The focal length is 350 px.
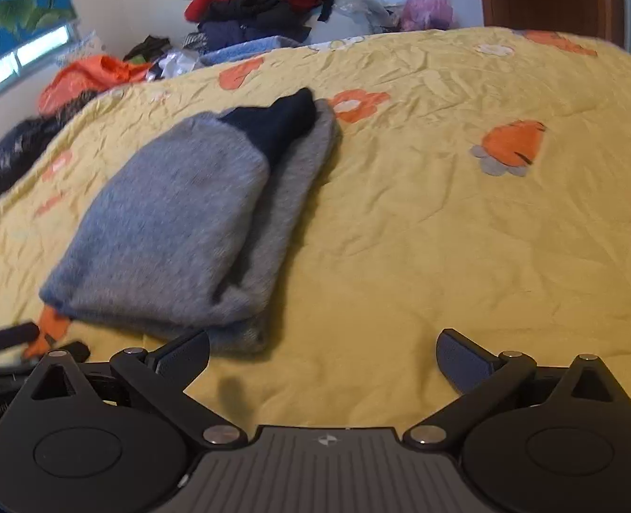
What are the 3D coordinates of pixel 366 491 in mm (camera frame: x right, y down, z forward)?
(7, 34, 43)

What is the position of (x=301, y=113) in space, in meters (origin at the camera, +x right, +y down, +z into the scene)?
(-0.012, -0.118, 0.273)

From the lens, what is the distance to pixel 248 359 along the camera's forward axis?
0.537ft

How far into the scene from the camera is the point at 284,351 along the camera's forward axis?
0.533 ft

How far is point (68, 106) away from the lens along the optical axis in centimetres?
71.1

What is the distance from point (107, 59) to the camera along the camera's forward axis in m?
0.827

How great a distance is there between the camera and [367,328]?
0.529 ft

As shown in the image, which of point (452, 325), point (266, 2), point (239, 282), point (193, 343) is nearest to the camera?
point (193, 343)

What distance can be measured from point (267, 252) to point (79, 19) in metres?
2.864

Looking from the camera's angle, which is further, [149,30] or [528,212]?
[149,30]

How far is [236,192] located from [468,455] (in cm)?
18.4

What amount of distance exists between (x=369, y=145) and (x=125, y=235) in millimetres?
202

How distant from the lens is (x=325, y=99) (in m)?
0.353

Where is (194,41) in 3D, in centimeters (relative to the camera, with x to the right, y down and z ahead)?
(-60.9, -105.4, 142.8)

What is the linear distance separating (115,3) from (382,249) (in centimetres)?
314.8

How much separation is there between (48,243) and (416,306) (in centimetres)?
39.5

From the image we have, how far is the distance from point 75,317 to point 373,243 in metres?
0.223

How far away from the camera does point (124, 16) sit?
2062mm

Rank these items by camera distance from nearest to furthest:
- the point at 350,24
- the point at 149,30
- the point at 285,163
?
the point at 285,163
the point at 350,24
the point at 149,30

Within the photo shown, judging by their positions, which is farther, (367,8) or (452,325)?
(367,8)

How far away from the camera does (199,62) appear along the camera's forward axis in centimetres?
83.9

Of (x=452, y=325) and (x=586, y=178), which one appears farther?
(x=586, y=178)

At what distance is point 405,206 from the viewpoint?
21.5 cm
